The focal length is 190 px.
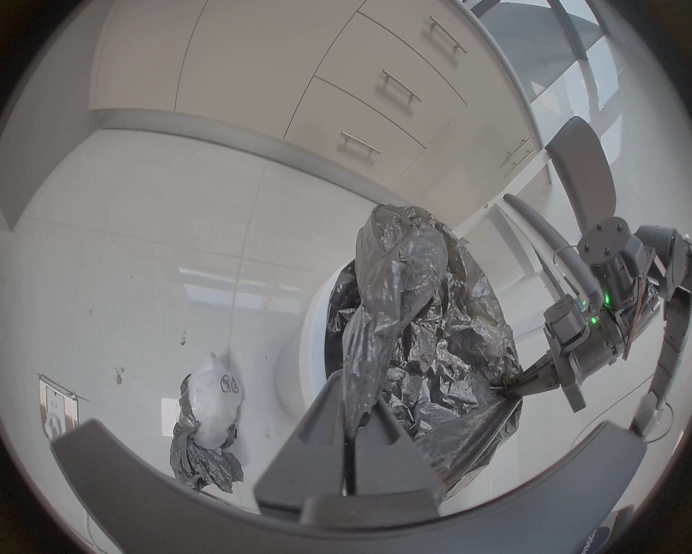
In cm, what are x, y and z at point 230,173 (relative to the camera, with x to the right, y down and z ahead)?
(-35.0, -31.4, 46.8)

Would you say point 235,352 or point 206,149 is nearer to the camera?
point 235,352

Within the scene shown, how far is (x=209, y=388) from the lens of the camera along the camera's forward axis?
176 millimetres

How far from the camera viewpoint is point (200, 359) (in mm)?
241

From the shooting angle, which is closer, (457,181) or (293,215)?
(293,215)

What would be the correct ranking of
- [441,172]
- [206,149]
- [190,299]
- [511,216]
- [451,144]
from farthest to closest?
[441,172] > [451,144] > [206,149] > [511,216] > [190,299]

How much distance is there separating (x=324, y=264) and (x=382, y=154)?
46.3 cm

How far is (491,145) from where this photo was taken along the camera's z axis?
54.0 cm

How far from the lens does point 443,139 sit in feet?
1.77

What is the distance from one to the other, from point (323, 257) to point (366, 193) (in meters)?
0.48

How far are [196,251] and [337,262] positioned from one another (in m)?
0.35

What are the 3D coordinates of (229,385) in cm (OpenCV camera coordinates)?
(-15.7, 14.7, 20.4)

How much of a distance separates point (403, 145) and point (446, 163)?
212mm

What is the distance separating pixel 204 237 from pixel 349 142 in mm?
529

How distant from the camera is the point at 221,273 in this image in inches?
13.04

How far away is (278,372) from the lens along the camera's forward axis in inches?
11.81

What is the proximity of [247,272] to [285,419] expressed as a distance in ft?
0.96

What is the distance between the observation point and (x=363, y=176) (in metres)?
0.71

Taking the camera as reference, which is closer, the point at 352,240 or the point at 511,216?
the point at 511,216

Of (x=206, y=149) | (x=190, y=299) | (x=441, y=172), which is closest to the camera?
(x=190, y=299)

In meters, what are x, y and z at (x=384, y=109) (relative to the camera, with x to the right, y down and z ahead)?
(0.121, -0.520, 0.453)

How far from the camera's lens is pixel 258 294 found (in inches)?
13.98

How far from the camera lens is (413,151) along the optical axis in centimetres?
58.7
